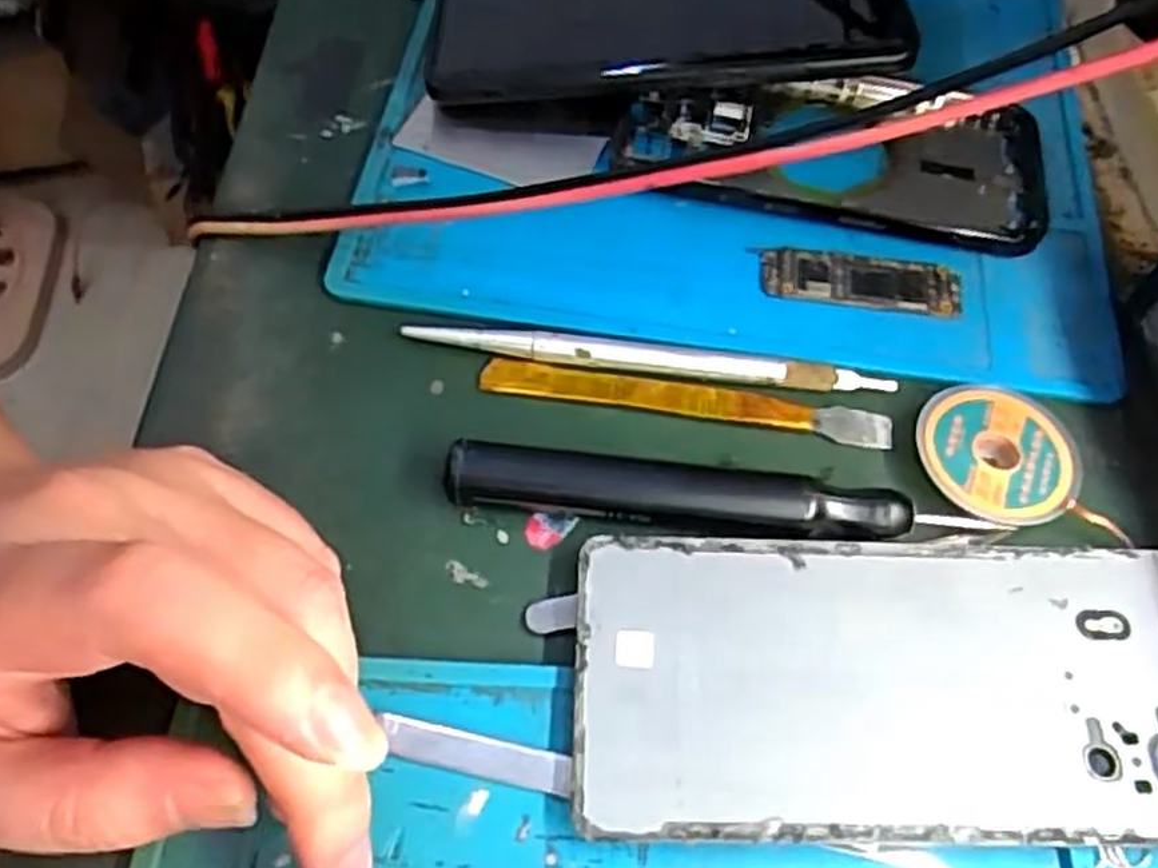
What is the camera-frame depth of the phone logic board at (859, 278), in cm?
29.2
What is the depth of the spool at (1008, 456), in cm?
25.9
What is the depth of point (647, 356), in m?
0.269
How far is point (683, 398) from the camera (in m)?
0.267
